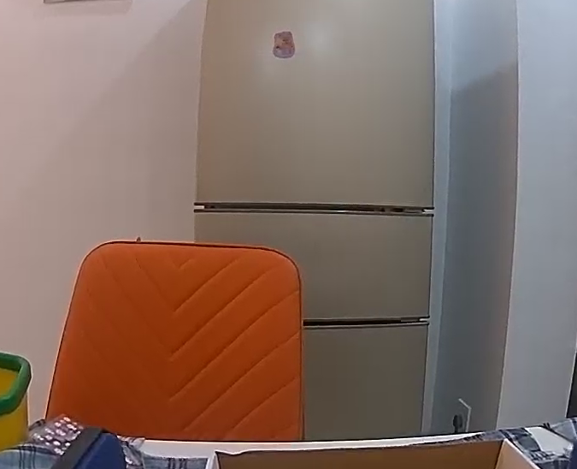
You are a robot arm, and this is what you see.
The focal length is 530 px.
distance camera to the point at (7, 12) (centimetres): 151.1
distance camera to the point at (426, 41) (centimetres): 112.8
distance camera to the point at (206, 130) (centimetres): 108.9
